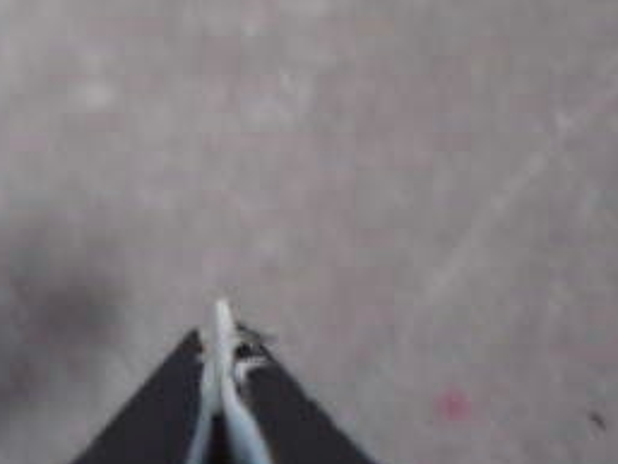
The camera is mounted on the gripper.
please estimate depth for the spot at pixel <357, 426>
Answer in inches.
Approximately 11.8 in.

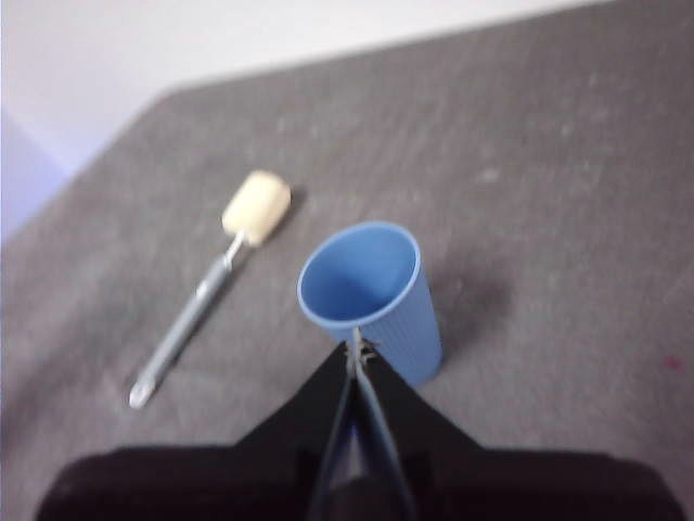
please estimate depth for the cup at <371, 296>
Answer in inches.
Approximately 14.8 in.

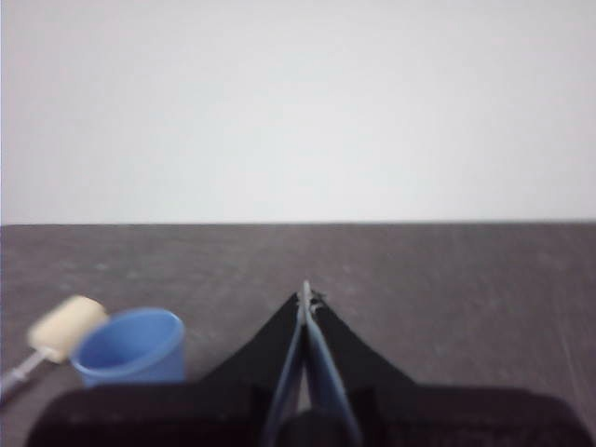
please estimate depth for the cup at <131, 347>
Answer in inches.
Approximately 14.0 in.

